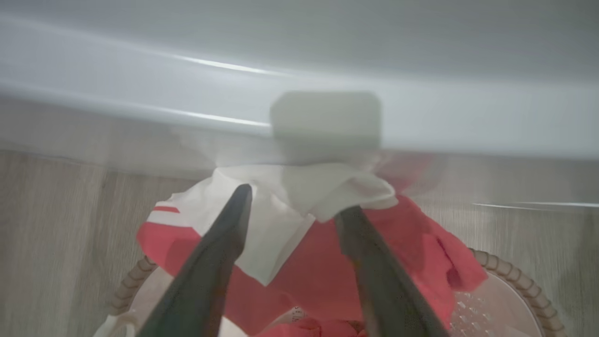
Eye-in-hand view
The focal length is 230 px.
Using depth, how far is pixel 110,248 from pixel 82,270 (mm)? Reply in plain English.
The distance from pixel 110,248 to pixel 82,270 is 26 mm.
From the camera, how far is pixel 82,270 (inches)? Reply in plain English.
From the viewpoint of this photo, pixel 82,270 is 8 in away.
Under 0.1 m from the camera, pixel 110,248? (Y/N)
N
